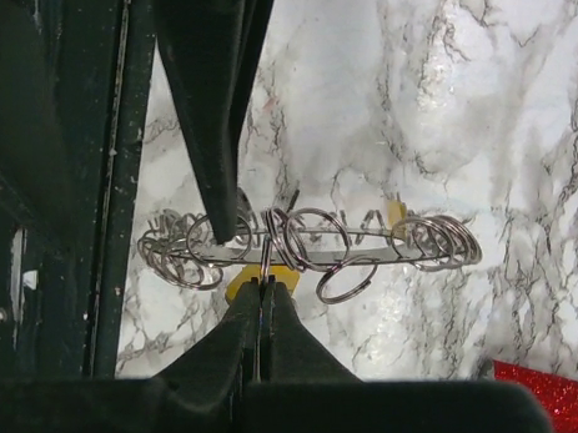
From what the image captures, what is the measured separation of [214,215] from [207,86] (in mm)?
43

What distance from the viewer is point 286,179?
14.08 inches

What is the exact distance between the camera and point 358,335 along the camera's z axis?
1.207 ft

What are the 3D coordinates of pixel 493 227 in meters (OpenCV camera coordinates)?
(0.143, 0.008, 0.343)

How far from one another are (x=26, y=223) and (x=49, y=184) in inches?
0.51

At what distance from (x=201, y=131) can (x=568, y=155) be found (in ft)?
0.989

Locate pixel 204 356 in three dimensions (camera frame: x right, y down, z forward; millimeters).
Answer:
(-16, 26, 90)

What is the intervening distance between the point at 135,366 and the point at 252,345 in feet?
1.110

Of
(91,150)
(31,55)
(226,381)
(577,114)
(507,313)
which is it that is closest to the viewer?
(226,381)

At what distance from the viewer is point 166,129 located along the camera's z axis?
14.36 inches

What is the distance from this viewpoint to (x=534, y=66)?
32.4cm

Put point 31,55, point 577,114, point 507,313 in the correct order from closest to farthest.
1. point 31,55
2. point 577,114
3. point 507,313

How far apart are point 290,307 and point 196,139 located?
0.046m

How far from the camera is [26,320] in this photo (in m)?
0.407

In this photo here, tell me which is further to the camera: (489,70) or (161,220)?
(161,220)

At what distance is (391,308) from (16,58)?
11.71 inches

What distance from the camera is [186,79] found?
0.100 metres

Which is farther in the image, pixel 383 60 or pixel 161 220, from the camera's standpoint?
pixel 161 220

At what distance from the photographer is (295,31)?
342 millimetres

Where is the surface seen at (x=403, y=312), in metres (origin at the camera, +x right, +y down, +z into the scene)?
(0.085, 0.071, 0.360)

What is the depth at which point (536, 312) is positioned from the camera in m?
0.347

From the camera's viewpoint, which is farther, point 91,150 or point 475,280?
point 91,150

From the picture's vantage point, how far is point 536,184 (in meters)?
0.335
